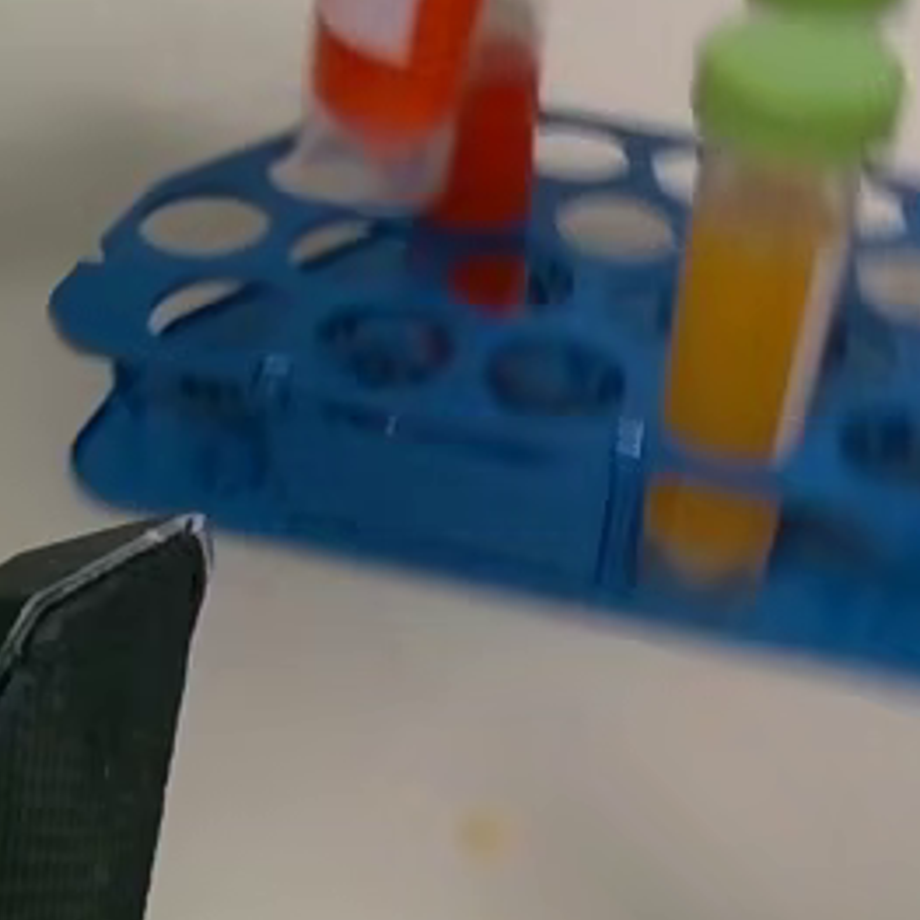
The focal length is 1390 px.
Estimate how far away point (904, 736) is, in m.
0.261
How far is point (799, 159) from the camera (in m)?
0.224
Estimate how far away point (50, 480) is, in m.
0.299
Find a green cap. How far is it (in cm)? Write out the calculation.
Location: (802, 89)
Endpoints: (699, 76), (900, 101)
Size in pixels = √((900 - 699)² + (101 - 76)²) = 203 px
Physical size ≈ 3.4 cm
Depth = focal length × physical size / size in pixels = 1390 × 3.4 / 203 = 23.3 cm
